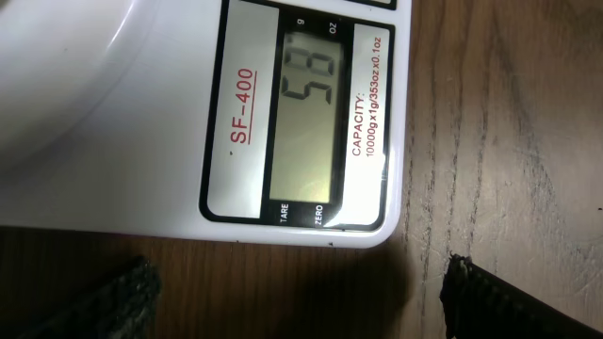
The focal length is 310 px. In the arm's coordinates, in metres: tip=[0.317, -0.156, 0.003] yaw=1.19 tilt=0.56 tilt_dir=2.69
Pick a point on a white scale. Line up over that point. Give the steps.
White scale: pixel (202, 114)
Going straight down, the gripper lands at: (299, 268)
Gap right in the image: about -0.030 m
Gap up in the image: about 0.048 m
Image right, in the arm's axes = (cos(yaw), sin(yaw)) = (cos(1.19), sin(1.19)) = (0.372, 0.928)
Image up, in the arm's axes = (-sin(yaw), cos(yaw)) = (-0.928, 0.372)
Move = gap right * image right + gap up * image up = -0.030 * (0.372, 0.928) + 0.048 * (-0.928, 0.372) = (-0.056, -0.010) m
Target = tip + move = (0.317, -0.156) + (-0.056, -0.010) = (0.261, -0.166) m
Length of the move = sqrt((-0.056)^2 + (-0.010)^2) = 0.057 m
Lined up before moving (within 0.02 m)? 0.057 >= 0.02, so no
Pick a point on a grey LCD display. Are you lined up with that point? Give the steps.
Grey LCD display: pixel (313, 55)
Going straight down, the gripper lands at: (299, 268)
Gap right in the image: about 0.003 m
Gap up in the image: about 0.070 m
Image right, in the arm's axes = (cos(yaw), sin(yaw)) = (cos(1.19), sin(1.19)) = (0.372, 0.928)
Image up, in the arm's axes = (-sin(yaw), cos(yaw)) = (-0.928, 0.372)
Move = gap right * image right + gap up * image up = 0.003 * (0.372, 0.928) + 0.070 * (-0.928, 0.372) = (-0.064, 0.029) m
Target = tip + move = (0.317, -0.156) + (-0.064, 0.029) = (0.253, -0.127) m
Length of the move = sqrt((-0.064)^2 + 0.029^2) = 0.070 m
Lined up (within 0.02 m)? 0.070 >= 0.02, so no
